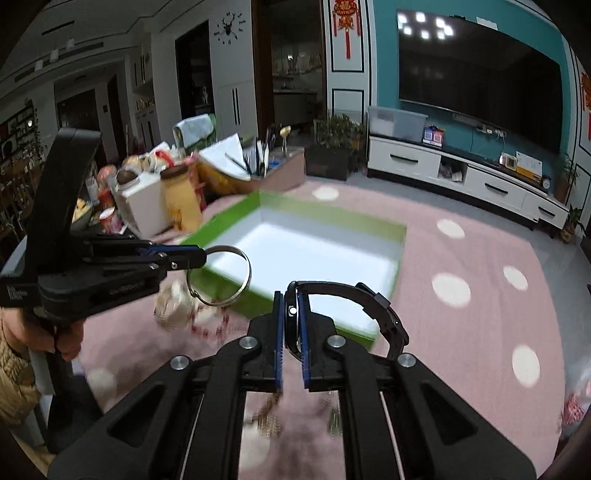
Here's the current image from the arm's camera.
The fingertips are 141 mm off the tabletop.
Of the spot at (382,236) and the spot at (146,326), the spot at (382,236) is higher.
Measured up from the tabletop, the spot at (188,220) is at 24 mm.
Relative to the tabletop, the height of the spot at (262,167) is 74 mm.
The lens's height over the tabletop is 247 mm.
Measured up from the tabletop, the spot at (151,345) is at 0 mm.
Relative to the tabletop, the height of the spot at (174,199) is 76 mm.
